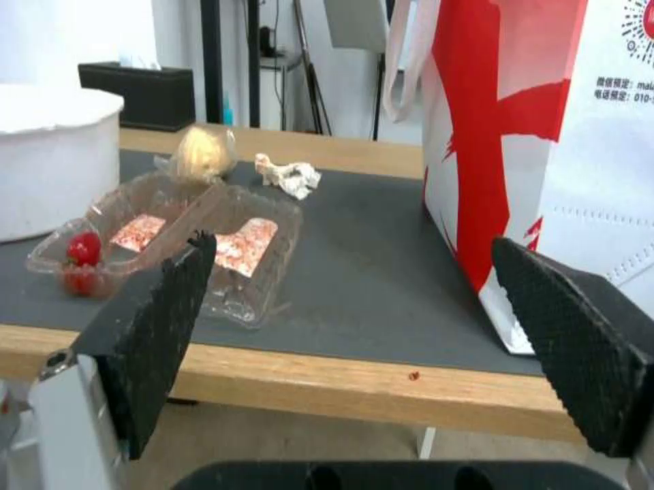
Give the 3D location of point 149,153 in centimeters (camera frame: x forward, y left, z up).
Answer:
(61.5, 33.1, 12.6)

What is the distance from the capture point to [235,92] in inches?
56.17

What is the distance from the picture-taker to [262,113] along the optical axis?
189.9 cm

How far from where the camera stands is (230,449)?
3.530 feet

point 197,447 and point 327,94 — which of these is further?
point 327,94

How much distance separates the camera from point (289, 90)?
2122 mm

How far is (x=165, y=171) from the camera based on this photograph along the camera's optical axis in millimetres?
502

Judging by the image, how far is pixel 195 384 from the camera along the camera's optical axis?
0.822ft

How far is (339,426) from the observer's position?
3.825ft

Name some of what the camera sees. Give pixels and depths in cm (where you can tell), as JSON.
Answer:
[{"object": "red-and-white takeout bag", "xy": [545, 137], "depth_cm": 24.1}, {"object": "beige knotted baggie", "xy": [199, 154], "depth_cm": 48.6}, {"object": "open clear clamshell tray", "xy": [171, 234]}, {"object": "crumpled white napkin", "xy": [287, 176], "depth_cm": 52.9}]

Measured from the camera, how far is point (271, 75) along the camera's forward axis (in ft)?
6.03

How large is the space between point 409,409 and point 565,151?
185 mm

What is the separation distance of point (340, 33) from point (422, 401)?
6.305ft

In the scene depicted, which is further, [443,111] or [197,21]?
[197,21]

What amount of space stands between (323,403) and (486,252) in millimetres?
175

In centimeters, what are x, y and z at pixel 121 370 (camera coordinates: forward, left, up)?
(7.0, 4.3, -2.0)

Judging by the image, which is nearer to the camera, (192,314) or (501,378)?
(192,314)

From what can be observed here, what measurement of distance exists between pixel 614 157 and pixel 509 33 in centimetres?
10.2
